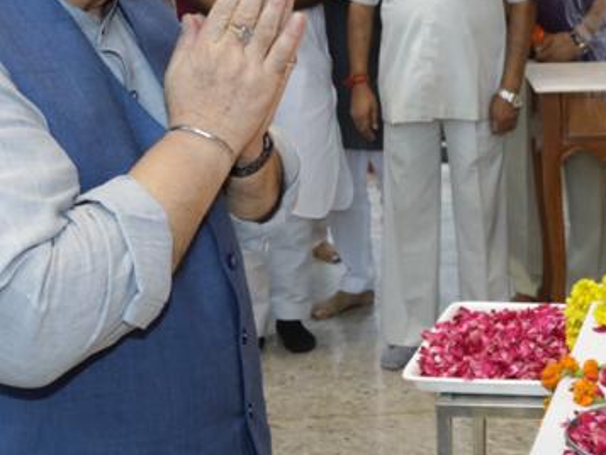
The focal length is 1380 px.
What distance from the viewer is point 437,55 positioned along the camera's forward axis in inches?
178

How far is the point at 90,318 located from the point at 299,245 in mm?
3653

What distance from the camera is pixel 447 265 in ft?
19.3

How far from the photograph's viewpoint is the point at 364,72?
4831mm

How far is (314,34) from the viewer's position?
490 centimetres

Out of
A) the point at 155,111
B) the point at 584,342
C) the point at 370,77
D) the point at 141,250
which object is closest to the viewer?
the point at 141,250

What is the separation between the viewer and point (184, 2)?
15.8ft

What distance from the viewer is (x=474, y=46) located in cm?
453

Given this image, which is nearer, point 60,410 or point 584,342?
point 60,410

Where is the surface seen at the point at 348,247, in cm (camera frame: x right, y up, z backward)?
(18, -8, -543)

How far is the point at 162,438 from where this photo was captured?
1.46 m

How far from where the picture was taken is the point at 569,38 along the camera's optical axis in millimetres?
5065

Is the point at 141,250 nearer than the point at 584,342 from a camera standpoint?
Yes

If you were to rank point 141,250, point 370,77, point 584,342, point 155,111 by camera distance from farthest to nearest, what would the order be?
point 370,77 > point 584,342 > point 155,111 > point 141,250

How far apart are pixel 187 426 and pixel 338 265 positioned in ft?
15.5

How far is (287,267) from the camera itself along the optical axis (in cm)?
487

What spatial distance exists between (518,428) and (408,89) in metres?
1.20

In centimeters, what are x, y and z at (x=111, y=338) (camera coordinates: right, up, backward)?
(-17, -10, -133)

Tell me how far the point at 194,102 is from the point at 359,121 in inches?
137

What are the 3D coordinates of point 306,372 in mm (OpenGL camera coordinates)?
(16, -485, -4712)

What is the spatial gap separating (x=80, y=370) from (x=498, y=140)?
3387 millimetres

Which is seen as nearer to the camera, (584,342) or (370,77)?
(584,342)

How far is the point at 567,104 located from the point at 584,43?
0.71 m
